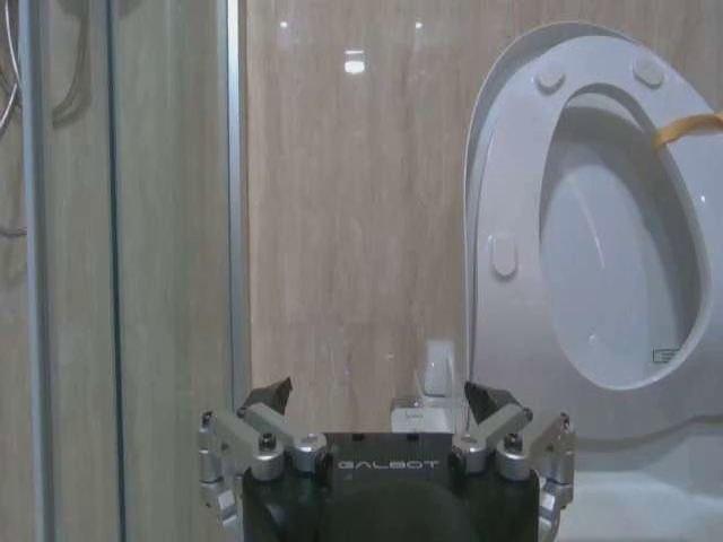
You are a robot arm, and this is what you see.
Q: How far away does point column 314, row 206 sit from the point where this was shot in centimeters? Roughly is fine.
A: Close to 78 centimeters.
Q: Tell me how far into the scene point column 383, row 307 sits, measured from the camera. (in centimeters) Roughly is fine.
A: About 78 centimeters.
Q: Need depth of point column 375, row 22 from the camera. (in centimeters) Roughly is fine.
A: Somewhere near 80 centimeters.
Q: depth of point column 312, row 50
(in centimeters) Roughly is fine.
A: The depth is 79 centimeters.
